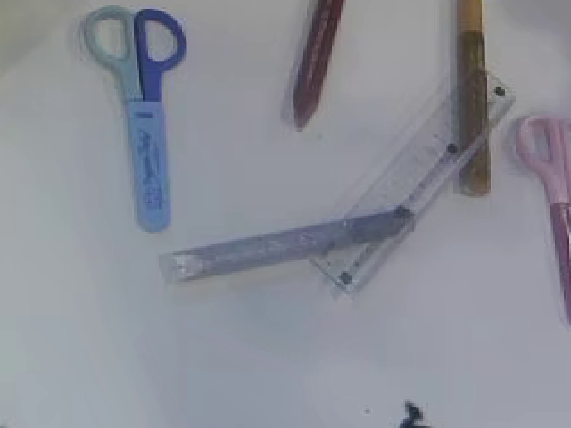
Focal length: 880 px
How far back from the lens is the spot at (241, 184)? Approximately 44.2 centimeters
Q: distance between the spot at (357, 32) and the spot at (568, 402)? Approximately 22.4 centimeters
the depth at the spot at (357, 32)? Approximately 50.2 centimeters
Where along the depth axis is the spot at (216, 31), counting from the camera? Approximately 47.3 centimeters
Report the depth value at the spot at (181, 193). Approximately 43.0 centimeters
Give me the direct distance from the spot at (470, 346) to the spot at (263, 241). Approximately 11.7 centimeters
